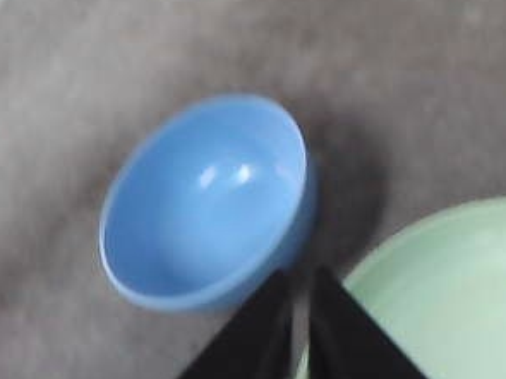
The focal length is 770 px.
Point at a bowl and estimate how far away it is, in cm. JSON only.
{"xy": [211, 201], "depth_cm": 48.8}
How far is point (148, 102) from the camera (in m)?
0.592
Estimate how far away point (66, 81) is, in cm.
65.9
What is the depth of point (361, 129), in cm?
47.7
